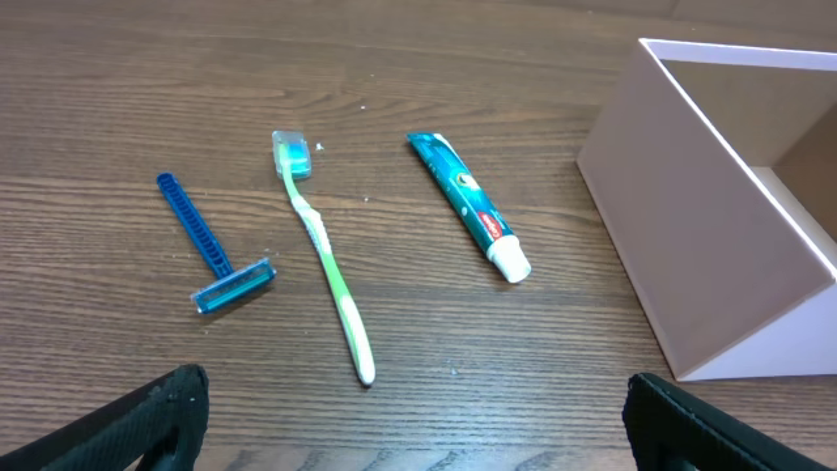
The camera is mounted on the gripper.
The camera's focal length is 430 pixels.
Euclidean distance, fingertips → the blue razor? Measure in centimetres. Just the number. 16.8
